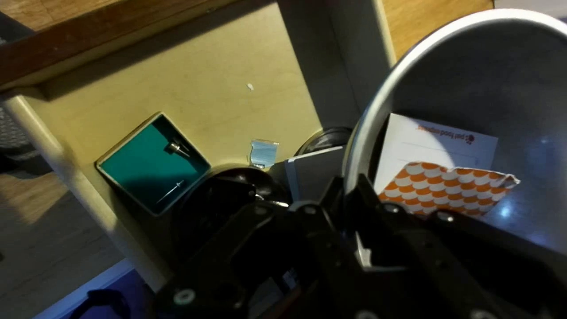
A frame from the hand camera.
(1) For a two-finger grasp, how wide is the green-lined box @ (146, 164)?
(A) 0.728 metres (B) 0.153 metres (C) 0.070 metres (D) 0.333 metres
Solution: C
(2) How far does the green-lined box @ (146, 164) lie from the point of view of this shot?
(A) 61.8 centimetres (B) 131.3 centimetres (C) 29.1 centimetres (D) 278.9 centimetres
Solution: C
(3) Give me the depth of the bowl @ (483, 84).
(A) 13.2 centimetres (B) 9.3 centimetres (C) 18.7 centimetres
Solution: C
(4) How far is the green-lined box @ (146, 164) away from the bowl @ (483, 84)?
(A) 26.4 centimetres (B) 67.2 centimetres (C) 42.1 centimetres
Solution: A
